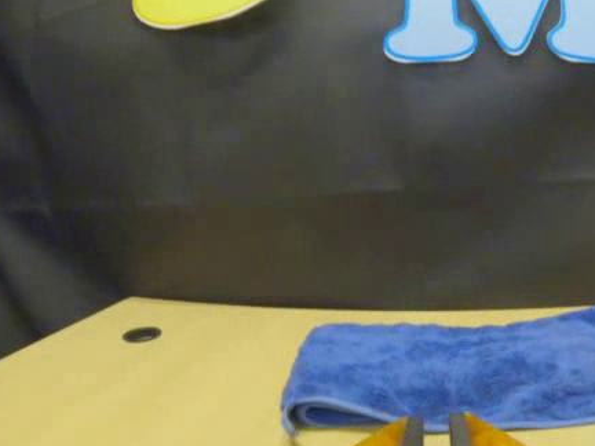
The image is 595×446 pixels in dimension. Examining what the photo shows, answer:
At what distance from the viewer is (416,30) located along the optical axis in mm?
488

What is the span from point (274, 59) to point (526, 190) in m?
0.374

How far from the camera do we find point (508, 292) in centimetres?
52.6

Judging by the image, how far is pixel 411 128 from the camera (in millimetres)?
518

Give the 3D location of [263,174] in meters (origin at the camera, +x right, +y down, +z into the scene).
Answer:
(-0.046, -0.072, 0.586)

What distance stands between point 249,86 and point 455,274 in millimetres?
388

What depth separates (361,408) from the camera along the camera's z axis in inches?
11.82

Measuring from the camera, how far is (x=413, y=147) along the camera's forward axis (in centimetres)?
52.2

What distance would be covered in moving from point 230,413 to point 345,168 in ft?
1.153

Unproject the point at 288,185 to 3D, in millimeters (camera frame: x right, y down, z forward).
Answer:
(-13, -55, 580)

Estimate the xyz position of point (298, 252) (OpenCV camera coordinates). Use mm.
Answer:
(0, 44, 600)

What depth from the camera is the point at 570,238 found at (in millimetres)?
485

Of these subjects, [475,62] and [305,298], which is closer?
[475,62]

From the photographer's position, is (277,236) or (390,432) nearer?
(390,432)

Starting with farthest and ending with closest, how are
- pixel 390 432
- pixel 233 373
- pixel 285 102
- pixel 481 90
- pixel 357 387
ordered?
pixel 285 102 → pixel 481 90 → pixel 233 373 → pixel 357 387 → pixel 390 432

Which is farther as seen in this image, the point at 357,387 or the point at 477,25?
the point at 477,25

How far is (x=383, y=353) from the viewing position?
0.374m

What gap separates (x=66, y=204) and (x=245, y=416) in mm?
547

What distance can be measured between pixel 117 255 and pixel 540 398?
25.25 inches

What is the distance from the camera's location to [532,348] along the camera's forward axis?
32.3 cm

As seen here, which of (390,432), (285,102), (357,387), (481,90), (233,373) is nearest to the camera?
(390,432)

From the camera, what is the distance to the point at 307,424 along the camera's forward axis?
0.311 m

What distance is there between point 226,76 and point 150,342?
1.297ft
